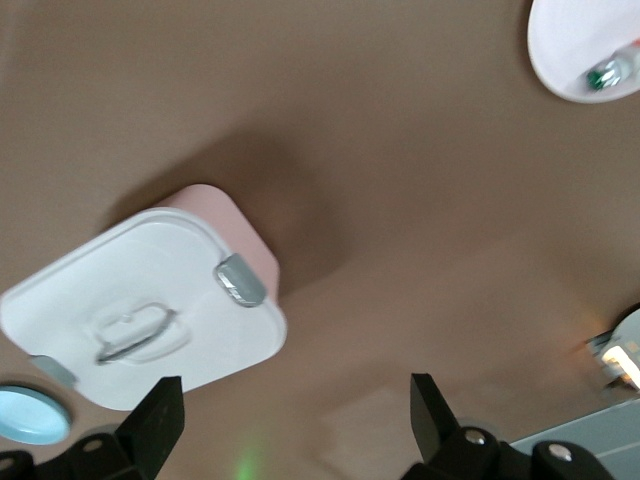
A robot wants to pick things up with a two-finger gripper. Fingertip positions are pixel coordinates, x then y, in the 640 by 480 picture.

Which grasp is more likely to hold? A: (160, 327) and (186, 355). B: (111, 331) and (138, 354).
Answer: B

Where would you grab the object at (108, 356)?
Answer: [[117, 331], [141, 349]]

